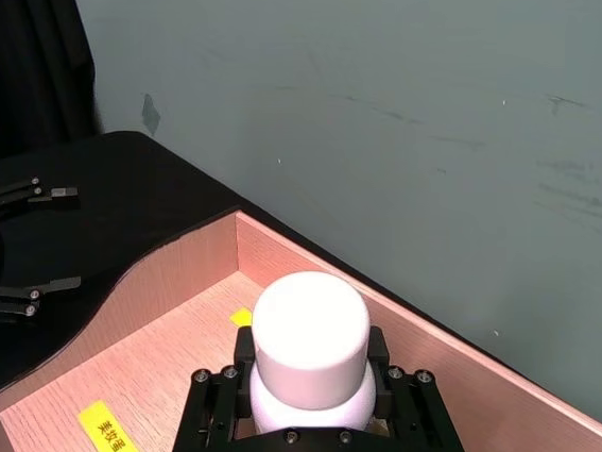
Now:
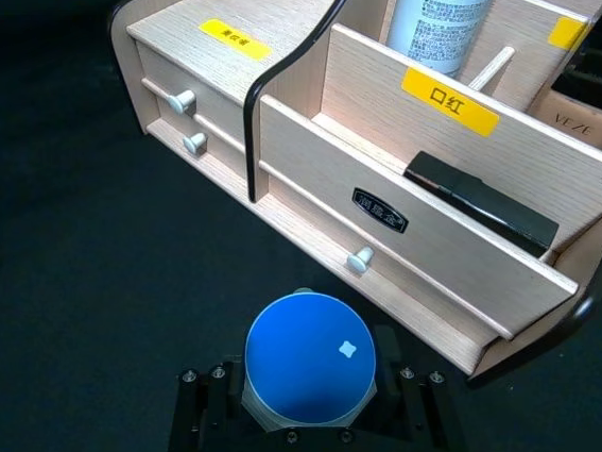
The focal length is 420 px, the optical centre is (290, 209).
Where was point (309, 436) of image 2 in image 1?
on the gripper
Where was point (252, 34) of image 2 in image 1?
[133, 430]
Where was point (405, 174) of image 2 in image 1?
out of view
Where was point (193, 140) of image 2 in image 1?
out of view
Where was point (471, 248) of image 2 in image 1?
out of view
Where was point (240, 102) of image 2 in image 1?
out of view
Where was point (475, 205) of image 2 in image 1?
out of view
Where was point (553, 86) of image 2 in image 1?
out of view
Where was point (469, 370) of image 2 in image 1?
out of view
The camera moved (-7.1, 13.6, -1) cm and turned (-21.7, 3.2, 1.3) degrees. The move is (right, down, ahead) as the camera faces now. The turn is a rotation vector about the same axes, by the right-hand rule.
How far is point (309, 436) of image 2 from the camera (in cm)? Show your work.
Match in image 1: it moves with the camera, so can't triangulate
Depth by eye: about 10.3 cm
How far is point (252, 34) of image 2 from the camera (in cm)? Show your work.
Match in image 1: (133, 430)
Lens distortion: small
Corrected for the turn = (133, 430) rotated by (21.7, -3.2, -1.3) degrees = (128, 259)
Parallax in y = 259 - 34 = 225 px
Pixels from centre = 259 - 209 = 50 px
Depth = (focal length * move down - pixels from centre * move ahead) / parallax = (420 * 13.6 - 50 * (-1)) / 225 = (5712 - (-50)) / 225 = 5762 / 225 = 25.6 cm
